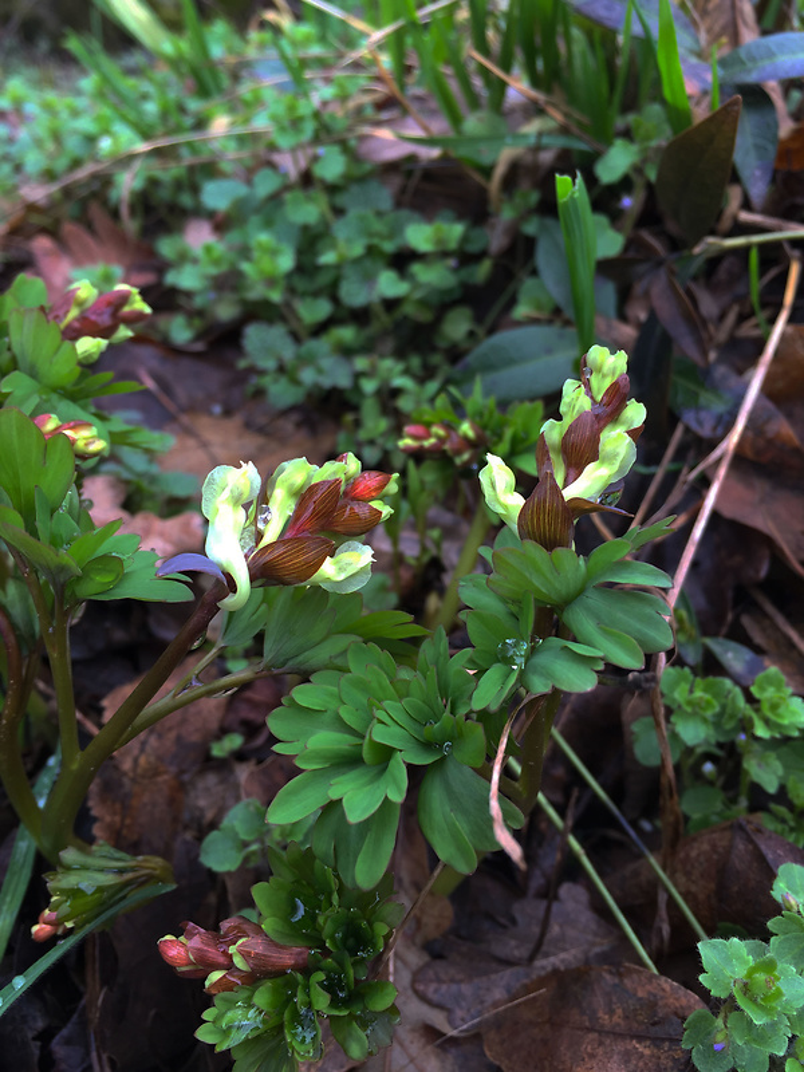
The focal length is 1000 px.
**how far away is the flower bud cluster near x=291, y=524 from the camera in this shot**
18.4 cm

**Out of the dead leaf on ground near x=511, y=953 and the rosette of green leaves near x=378, y=756, which is closer in?**
the rosette of green leaves

**Can you tell how far point x=556, y=58 is from the camera?**
33.2 cm

**Distance of the plant stem near x=119, y=729 from camera < 30 cm? Answer yes or no.**
yes

**the grass blade near x=579, y=253 further than 19 cm from cam
Answer yes or no.**
yes

